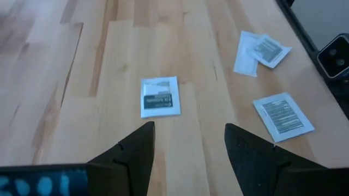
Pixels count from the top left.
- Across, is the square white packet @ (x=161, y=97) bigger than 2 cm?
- Yep.
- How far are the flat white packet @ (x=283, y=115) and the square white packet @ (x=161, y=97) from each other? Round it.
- 16 cm.
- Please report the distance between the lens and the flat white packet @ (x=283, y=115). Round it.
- 22 cm.
